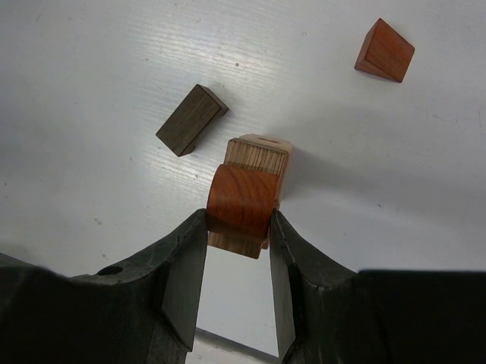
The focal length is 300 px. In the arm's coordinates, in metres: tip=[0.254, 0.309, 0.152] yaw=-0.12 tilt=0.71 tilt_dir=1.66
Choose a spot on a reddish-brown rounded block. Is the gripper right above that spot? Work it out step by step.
Reddish-brown rounded block: pixel (241, 199)
Going straight down, the gripper lands at: (238, 217)
Gap right in the image ~ 0.002 m
Gap up in the image ~ 0.010 m
Image right, in the arm's axes = (cos(yaw), sin(yaw)) = (cos(-0.12), sin(-0.12)) = (0.993, -0.120)
Image up, in the arm's axes = (-sin(yaw), cos(yaw)) = (0.120, 0.993)
Move = gap right * image right + gap up * image up = 0.002 * (0.993, -0.120) + 0.010 * (0.120, 0.993) = (0.003, 0.010) m
Goal = tip + move = (0.254, 0.309) + (0.003, 0.010) = (0.257, 0.319) m
Length of the move = sqrt(0.003**2 + 0.010**2) = 0.010 m
Lined up (within 0.02 m)? 0.010 < 0.02, so yes
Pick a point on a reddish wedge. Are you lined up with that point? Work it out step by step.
Reddish wedge: pixel (384, 51)
Going straight down, the gripper lands at: (238, 217)
Gap right in the image ~ 0.088 m
Gap up in the image ~ 0.102 m
Image right, in the arm's axes = (cos(yaw), sin(yaw)) = (cos(-0.12), sin(-0.12)) = (0.993, -0.120)
Image up, in the arm's axes = (-sin(yaw), cos(yaw)) = (0.120, 0.993)
Move = gap right * image right + gap up * image up = 0.088 * (0.993, -0.120) + 0.102 * (0.120, 0.993) = (0.100, 0.091) m
Goal = tip + move = (0.254, 0.309) + (0.100, 0.091) = (0.354, 0.400) m
Length of the move = sqrt(0.100**2 + 0.091**2) = 0.135 m
Lined up (within 0.02 m)? 0.135 >= 0.02, so no
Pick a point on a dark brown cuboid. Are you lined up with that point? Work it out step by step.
Dark brown cuboid: pixel (191, 120)
Going straight down, the gripper lands at: (238, 217)
Gap right in the image ~ -0.067 m
Gap up in the image ~ 0.050 m
Image right, in the arm's axes = (cos(yaw), sin(yaw)) = (cos(-0.12), sin(-0.12)) = (0.993, -0.120)
Image up, in the arm's axes = (-sin(yaw), cos(yaw)) = (0.120, 0.993)
Move = gap right * image right + gap up * image up = -0.067 * (0.993, -0.120) + 0.050 * (0.120, 0.993) = (-0.061, 0.058) m
Goal = tip + move = (0.254, 0.309) + (-0.061, 0.058) = (0.193, 0.367) m
Length of the move = sqrt((-0.061)**2 + 0.058**2) = 0.084 m
Lined up (within 0.02 m)? 0.084 >= 0.02, so no
